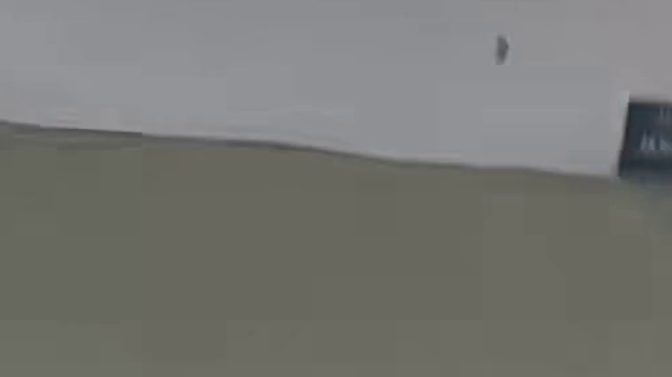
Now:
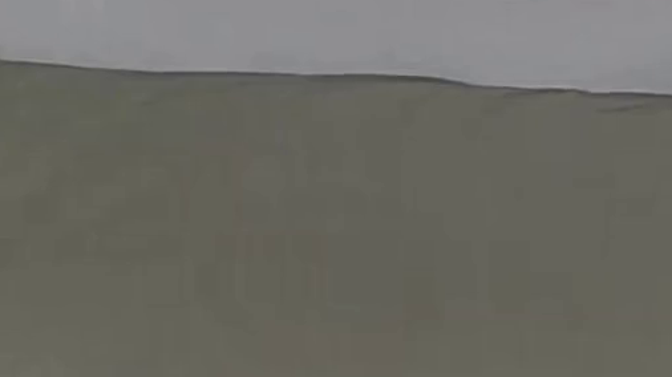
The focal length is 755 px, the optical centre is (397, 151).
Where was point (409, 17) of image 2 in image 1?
[293, 85]
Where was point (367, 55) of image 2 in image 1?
[250, 119]
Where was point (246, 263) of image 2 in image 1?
[115, 326]
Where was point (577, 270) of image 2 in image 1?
[439, 343]
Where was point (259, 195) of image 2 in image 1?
[132, 258]
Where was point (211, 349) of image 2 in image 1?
out of view
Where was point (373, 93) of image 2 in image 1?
[253, 159]
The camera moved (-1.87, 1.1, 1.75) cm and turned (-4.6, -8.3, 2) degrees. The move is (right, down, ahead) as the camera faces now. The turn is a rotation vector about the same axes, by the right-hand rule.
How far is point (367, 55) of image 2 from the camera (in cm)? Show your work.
Match in image 1: (250, 119)
Lens distortion: small
Without the rotation = (250, 119) rotated by (4.6, 8.3, -2) degrees = (359, 62)
Shift in x = 359 - 367 = -8 px, too small to triangulate
Depth ≈ 126.3 cm
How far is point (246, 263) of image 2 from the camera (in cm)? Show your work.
Match in image 1: (115, 326)
Lens distortion: too large to triangulate
Depth ≈ 63.8 cm
